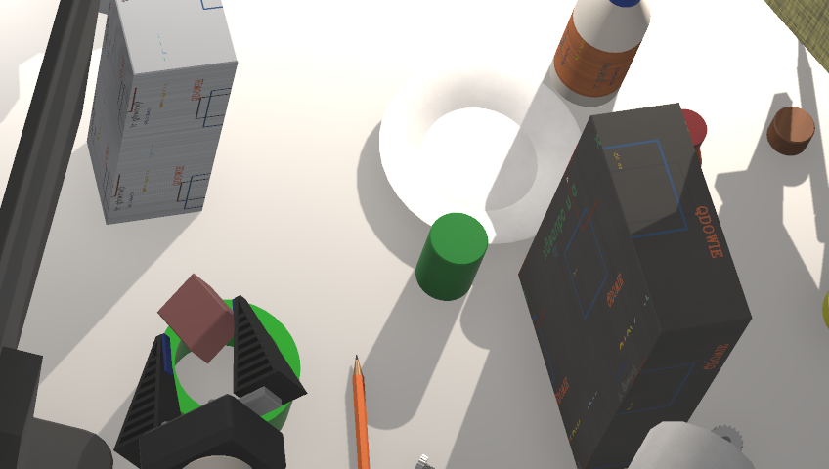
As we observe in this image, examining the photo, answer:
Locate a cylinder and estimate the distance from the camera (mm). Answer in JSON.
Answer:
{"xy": [451, 256], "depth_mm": 2142}

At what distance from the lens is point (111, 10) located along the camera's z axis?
2.028 m

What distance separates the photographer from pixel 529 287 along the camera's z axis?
219.0 centimetres

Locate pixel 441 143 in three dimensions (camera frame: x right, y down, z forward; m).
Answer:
(0.020, -0.069, 2.249)

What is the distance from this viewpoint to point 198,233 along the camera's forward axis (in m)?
2.181

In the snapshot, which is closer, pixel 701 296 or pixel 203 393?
pixel 701 296

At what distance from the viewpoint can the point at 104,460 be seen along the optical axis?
207.3 centimetres

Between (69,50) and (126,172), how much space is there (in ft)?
1.126

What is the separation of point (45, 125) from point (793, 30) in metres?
1.212

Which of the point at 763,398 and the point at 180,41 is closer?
the point at 180,41

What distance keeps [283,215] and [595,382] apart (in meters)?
0.281

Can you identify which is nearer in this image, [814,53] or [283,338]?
[283,338]

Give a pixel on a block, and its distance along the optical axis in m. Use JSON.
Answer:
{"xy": [199, 318], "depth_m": 1.804}

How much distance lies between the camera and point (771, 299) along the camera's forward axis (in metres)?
2.241

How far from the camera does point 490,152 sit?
2252 mm

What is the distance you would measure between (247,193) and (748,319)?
432 millimetres

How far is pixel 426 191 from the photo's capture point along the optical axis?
7.288 feet

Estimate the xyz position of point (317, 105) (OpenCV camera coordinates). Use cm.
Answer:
(-7.3, -9.8, 225.0)

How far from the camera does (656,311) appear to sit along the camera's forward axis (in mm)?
1944
